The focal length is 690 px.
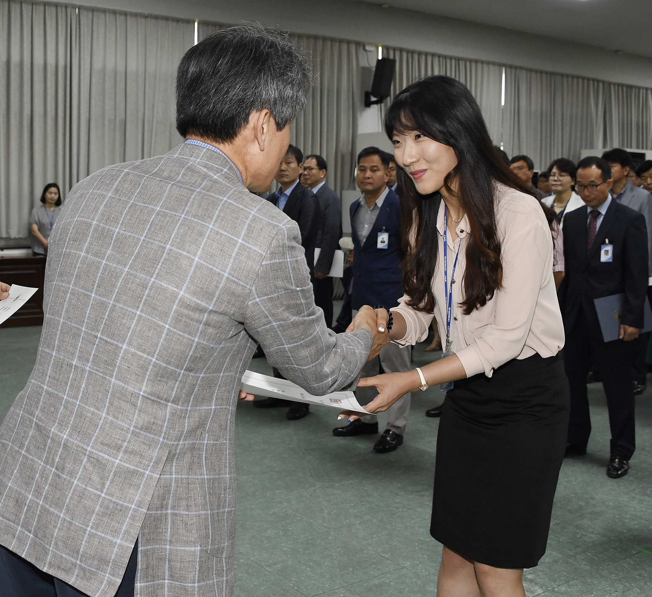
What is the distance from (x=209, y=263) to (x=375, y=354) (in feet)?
2.63

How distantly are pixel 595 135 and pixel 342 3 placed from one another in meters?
5.91

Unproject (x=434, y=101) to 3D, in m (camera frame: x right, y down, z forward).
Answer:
(0.24, -0.44, 1.53)

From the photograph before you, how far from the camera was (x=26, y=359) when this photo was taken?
19.6 feet

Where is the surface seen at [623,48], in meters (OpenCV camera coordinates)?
(5.51, -4.63, 12.72)

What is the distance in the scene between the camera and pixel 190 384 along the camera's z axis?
1.03 metres

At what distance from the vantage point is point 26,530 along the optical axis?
3.45ft

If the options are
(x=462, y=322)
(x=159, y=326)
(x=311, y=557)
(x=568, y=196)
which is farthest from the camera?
(x=568, y=196)

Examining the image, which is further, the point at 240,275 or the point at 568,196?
the point at 568,196

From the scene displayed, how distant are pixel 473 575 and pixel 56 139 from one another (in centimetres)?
817

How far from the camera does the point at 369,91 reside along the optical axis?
10.5 meters

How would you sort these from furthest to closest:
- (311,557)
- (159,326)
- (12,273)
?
(12,273)
(311,557)
(159,326)

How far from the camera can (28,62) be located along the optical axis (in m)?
8.24

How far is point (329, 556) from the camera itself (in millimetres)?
2582

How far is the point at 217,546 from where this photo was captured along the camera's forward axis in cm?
111

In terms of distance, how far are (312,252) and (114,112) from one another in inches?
201

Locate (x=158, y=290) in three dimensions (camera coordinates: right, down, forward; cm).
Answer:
(-24, -1, 100)

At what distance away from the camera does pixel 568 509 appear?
3.06 meters

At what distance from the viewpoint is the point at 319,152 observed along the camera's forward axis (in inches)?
403

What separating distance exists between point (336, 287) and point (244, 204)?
9.63 m

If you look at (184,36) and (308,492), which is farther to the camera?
(184,36)

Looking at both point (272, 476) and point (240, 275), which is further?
point (272, 476)

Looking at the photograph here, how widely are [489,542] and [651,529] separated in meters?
1.59
